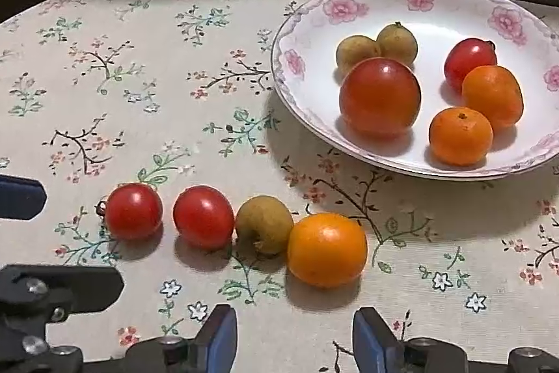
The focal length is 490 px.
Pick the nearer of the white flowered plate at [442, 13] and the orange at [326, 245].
orange
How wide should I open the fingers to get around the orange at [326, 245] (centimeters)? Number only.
3.4
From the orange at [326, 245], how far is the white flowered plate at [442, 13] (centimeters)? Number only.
20.9
